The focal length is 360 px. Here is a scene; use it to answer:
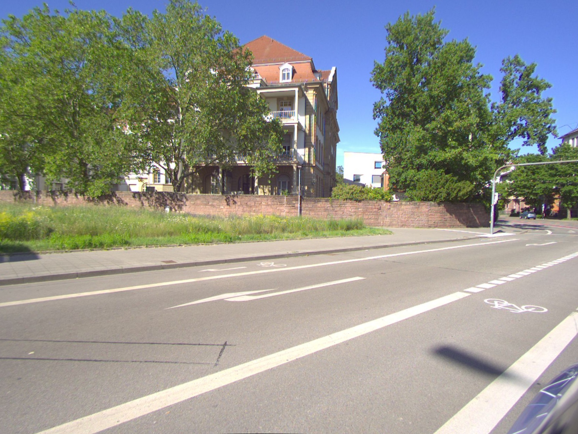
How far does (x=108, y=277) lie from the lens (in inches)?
304

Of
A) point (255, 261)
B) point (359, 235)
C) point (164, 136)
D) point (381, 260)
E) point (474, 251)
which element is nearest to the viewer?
point (255, 261)

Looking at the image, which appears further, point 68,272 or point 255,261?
point 255,261

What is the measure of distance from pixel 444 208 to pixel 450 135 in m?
7.27

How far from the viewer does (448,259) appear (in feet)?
40.0

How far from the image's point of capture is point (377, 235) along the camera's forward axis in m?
20.1

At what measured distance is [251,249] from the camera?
12627 millimetres

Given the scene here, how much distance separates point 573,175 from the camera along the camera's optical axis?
7530cm

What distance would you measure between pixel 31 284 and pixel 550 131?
38.0 metres

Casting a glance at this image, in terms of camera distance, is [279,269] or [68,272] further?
[279,269]

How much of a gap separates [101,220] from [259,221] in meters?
7.78

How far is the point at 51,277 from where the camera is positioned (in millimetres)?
7340

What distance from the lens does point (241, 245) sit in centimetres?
1318

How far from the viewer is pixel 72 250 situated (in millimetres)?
10081

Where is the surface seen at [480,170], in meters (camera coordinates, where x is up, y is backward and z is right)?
(3.94, -32.93, 16.81)

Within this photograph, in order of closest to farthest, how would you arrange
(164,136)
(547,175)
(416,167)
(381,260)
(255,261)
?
(255,261), (381,260), (164,136), (416,167), (547,175)

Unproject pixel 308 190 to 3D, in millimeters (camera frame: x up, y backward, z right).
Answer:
(3012, -42496, 2214)

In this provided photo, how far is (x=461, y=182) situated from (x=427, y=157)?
3.88m

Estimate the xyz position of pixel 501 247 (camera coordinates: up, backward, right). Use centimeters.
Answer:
(-130, -1684, 952)

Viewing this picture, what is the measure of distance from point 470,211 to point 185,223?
1183 inches

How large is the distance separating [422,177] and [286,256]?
2545 centimetres

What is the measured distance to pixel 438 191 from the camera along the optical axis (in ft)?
107

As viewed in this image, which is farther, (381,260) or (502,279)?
(381,260)
